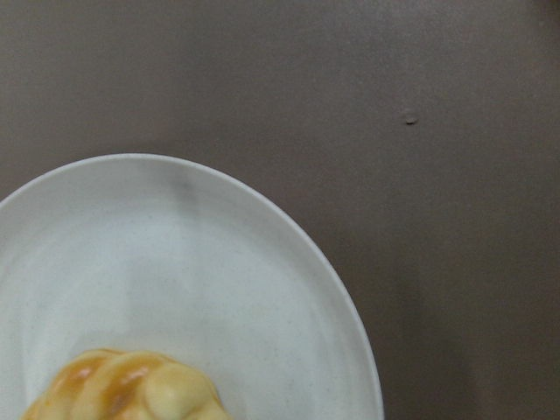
How far is the plate at (175, 262) from where the picture was taken (inches)?
=> Approx. 7.1 inches.
Camera distance of pixel (74, 310) (inches)?
=> Approx. 7.4 inches.
Report the depth value at pixel (408, 78). [inches]
=> Approx. 6.6 inches.
How far away does pixel (496, 383) sit from the point where this was shot (inches)?
=> Approx. 6.1 inches.
From pixel (458, 381), how far is pixel (496, 383) (inches)?
=> Approx. 0.5 inches.
How far does the camera sit from pixel (392, 264) (inches)?
=> Approx. 6.5 inches.
